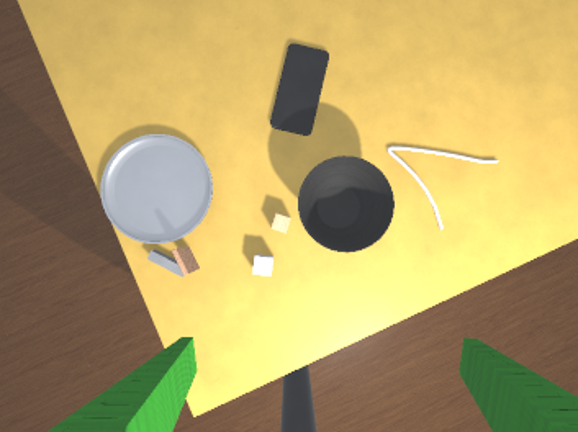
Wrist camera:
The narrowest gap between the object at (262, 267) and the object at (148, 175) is 101 millimetres.
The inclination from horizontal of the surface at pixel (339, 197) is 0°.
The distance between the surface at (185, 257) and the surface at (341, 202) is 257 millimetres.
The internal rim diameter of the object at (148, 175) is 170 millimetres.
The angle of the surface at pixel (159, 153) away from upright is 89°.
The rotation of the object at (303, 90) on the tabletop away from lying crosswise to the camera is 77°.
